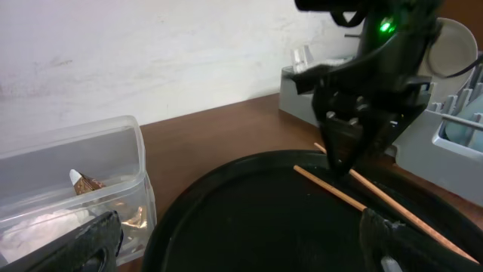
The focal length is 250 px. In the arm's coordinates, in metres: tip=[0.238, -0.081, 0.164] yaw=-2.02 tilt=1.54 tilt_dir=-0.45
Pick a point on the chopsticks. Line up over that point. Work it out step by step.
Chopsticks: pixel (339, 194)
Where the gripper would land: below the picture
Offset right in the picture ≈ 0.129 m
Offset up in the picture ≈ 0.199 m
Picture right, in the arm's axes = (cos(yaw), sin(yaw)) = (cos(-2.02), sin(-2.02)) = (-0.434, -0.901)
Picture up, in the arm's axes = (-sin(yaw), cos(yaw)) = (0.901, -0.434)
Move = offset right * picture right + offset up * picture up = 0.129 * (-0.434, -0.901) + 0.199 * (0.901, -0.434) = (0.123, -0.203) m
New position = tip + move = (0.238, -0.081) + (0.123, -0.203) = (0.361, -0.284) m
Distance to move = sqrt(0.123^2 + (-0.203)^2) = 0.237 m
Already lined up (within 0.02 m)? 0.237 >= 0.02, so no
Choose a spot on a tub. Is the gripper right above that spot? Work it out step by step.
Tub: pixel (137, 202)
Where the gripper would land: below the picture
Offset right in the picture ≈ -0.121 m
Offset up in the picture ≈ 0.135 m
Picture right, in the arm's axes = (cos(yaw), sin(yaw)) = (cos(-2.02), sin(-2.02)) = (-0.434, -0.901)
Picture up, in the arm's axes = (-sin(yaw), cos(yaw)) = (0.901, -0.434)
Move = offset right * picture right + offset up * picture up = -0.121 * (-0.434, -0.901) + 0.135 * (0.901, -0.434) = (0.174, 0.050) m
New position = tip + move = (0.238, -0.081) + (0.174, 0.050) = (0.412, -0.031) m
Distance to move = sqrt(0.174^2 + 0.050^2) = 0.181 m
Lined up (within 0.02 m)? 0.181 >= 0.02, so no
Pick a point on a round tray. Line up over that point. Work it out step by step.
Round tray: pixel (249, 220)
Where the gripper would land: below the picture
Offset right in the picture ≈ 0.000 m
Offset up in the picture ≈ 0.163 m
Picture right, in the arm's axes = (cos(yaw), sin(yaw)) = (cos(-2.02), sin(-2.02)) = (-0.434, -0.901)
Picture up, in the arm's axes = (-sin(yaw), cos(yaw)) = (0.901, -0.434)
Move = offset right * picture right + offset up * picture up = 0.000 * (-0.434, -0.901) + 0.163 * (0.901, -0.434) = (0.147, -0.071) m
New position = tip + move = (0.238, -0.081) + (0.147, -0.071) = (0.385, -0.152) m
Distance to move = sqrt(0.147^2 + (-0.071)^2) = 0.163 m
Already lined up (within 0.02 m)? 0.163 >= 0.02, so no
